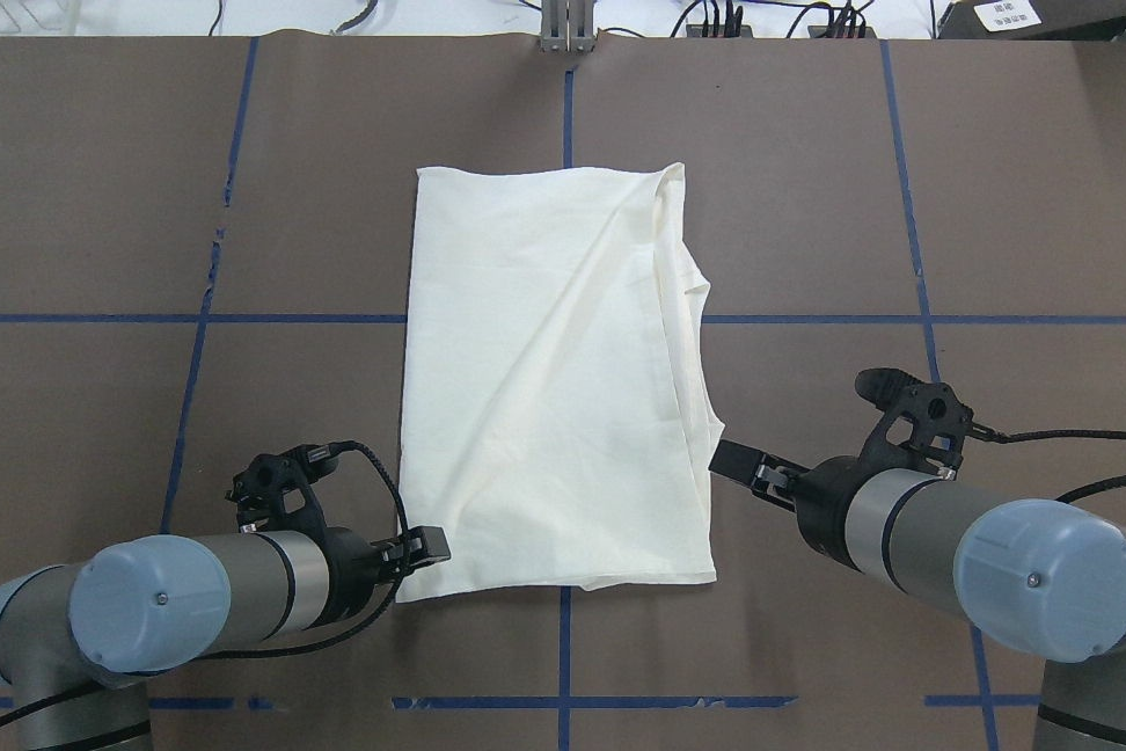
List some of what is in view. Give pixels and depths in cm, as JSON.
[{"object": "aluminium frame post", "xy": [565, 26], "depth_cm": 99.1}]
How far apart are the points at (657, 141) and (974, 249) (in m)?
0.39
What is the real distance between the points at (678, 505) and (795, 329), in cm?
24.8
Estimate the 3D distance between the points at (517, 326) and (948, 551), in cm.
55.4
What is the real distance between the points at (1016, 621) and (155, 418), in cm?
81.3
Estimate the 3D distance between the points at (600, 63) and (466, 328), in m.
0.41
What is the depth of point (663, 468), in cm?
82.8
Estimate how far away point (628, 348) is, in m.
0.88
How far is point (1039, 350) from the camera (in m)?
0.89
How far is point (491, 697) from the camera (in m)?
0.76
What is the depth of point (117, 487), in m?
0.82
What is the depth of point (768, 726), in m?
0.75
